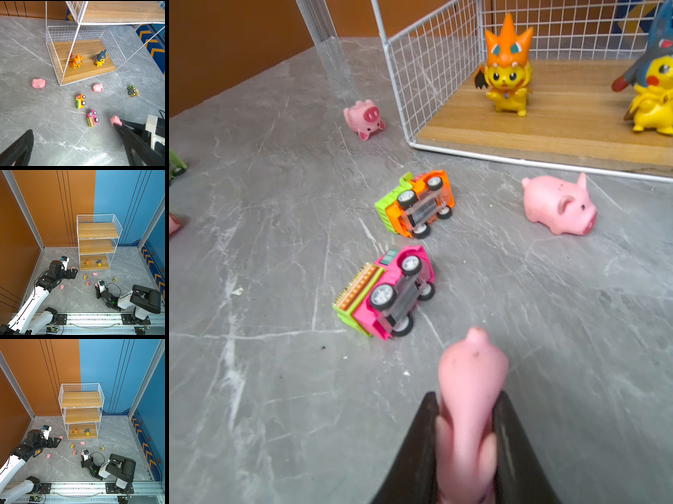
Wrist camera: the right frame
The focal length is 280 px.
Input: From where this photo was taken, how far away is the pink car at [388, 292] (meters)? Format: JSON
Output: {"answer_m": 0.144}
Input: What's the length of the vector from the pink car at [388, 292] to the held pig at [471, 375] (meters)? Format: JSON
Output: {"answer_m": 0.070}
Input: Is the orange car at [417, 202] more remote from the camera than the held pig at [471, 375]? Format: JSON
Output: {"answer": true}
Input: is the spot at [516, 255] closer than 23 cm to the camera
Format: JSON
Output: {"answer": true}
